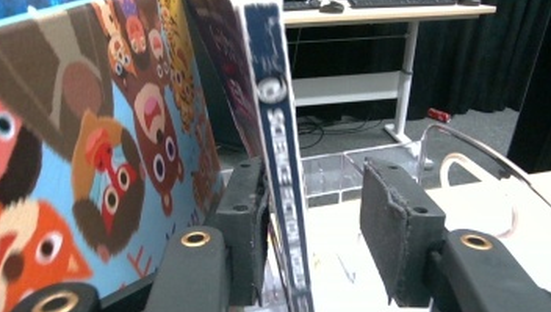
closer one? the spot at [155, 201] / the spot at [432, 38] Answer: the spot at [155, 201]
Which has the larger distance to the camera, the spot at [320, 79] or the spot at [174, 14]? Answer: the spot at [320, 79]
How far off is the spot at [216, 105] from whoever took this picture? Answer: 167 cm
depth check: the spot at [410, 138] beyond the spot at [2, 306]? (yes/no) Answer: yes
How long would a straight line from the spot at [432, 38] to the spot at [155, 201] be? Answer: 219 cm
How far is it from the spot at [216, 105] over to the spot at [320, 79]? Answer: 57 cm
